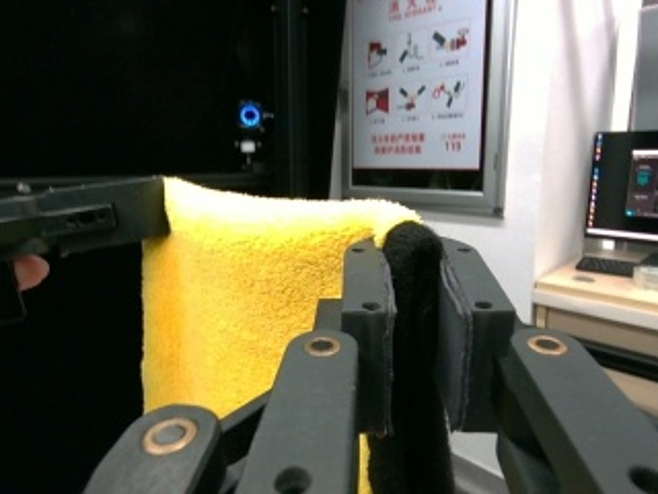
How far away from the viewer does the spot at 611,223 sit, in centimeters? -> 140.1 centimeters
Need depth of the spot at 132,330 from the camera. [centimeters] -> 140.4 centimeters
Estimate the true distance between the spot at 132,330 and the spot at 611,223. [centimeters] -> 156.3 centimeters
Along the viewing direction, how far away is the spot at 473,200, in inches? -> 50.4 inches
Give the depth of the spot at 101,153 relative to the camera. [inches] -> 46.4 inches
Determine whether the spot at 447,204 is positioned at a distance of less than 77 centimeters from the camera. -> Nope
